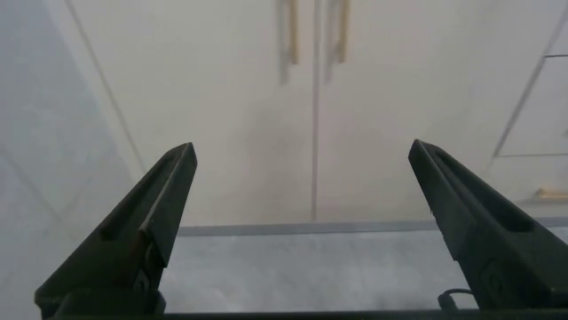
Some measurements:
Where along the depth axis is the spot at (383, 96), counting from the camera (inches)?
Roughly 21.6 in from the viewpoint.
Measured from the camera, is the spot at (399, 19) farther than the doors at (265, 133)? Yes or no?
No.
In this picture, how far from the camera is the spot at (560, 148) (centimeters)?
Looks like 62.2 cm.
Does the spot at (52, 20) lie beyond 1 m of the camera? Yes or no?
No.
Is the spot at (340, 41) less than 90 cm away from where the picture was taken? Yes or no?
Yes.
